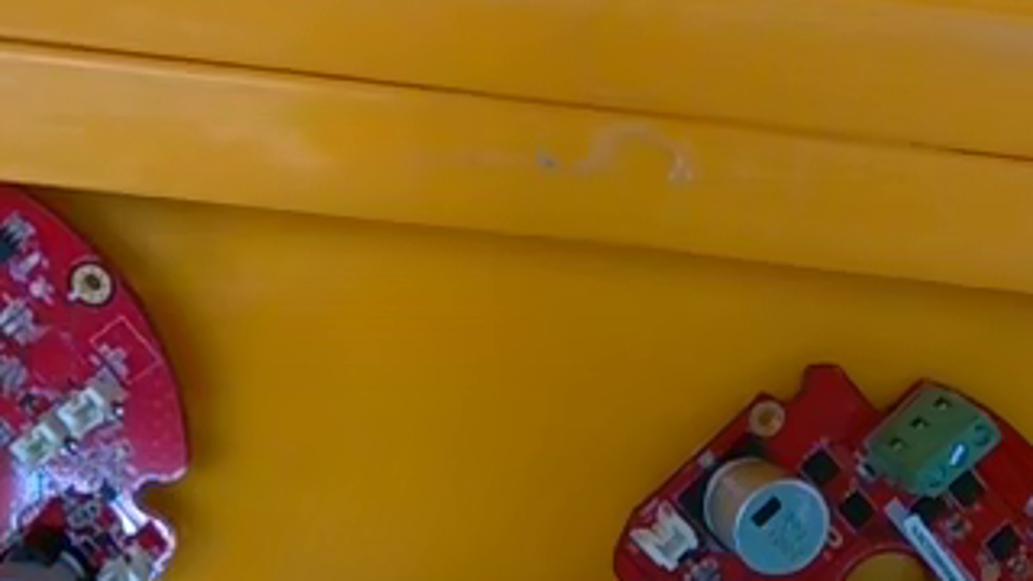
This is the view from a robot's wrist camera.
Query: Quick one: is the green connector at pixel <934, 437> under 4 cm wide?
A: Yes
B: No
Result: A
